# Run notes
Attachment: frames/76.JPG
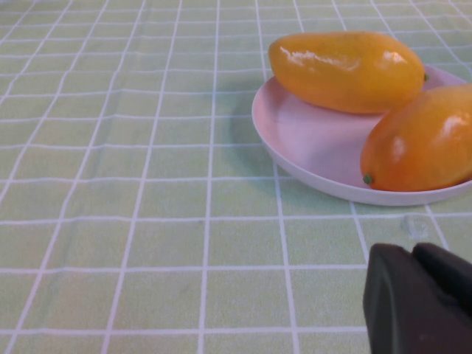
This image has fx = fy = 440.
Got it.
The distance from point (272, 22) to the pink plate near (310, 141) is 241 millimetres.
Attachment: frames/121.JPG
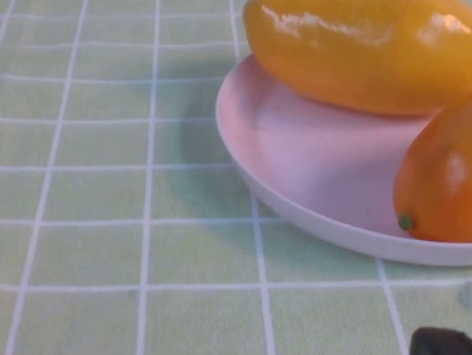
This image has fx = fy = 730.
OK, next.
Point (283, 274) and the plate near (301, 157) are 79 millimetres apart.
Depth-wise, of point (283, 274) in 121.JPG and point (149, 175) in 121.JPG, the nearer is point (283, 274) in 121.JPG.
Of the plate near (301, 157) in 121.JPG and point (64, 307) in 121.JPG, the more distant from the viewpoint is the plate near (301, 157) in 121.JPG.
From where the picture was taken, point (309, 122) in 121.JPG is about 379 millimetres away.
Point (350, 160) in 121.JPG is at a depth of 355 millimetres.
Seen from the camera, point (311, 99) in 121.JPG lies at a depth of 395 millimetres.
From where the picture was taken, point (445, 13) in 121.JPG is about 346 millimetres away.
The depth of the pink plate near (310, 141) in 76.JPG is 350 millimetres.
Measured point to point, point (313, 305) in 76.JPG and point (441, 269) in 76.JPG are 154 millimetres apart.
